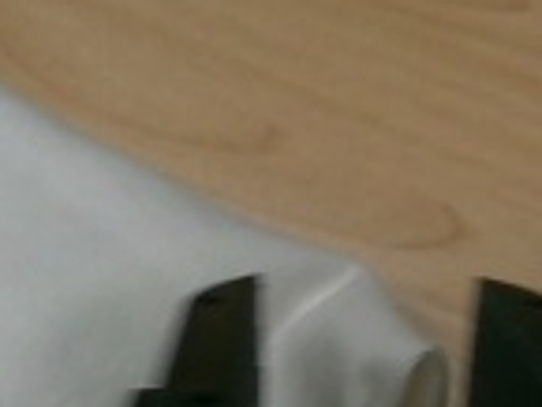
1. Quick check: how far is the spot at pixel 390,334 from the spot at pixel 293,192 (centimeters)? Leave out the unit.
5.3
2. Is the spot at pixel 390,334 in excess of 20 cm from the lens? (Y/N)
N
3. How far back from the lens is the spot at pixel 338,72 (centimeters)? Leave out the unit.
17.6
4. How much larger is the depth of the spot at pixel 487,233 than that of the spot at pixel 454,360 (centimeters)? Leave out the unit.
3.0
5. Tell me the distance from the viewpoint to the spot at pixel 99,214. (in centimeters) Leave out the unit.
14.2
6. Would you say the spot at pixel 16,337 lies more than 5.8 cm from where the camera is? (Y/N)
Y
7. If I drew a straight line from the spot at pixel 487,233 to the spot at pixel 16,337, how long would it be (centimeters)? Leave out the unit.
8.3
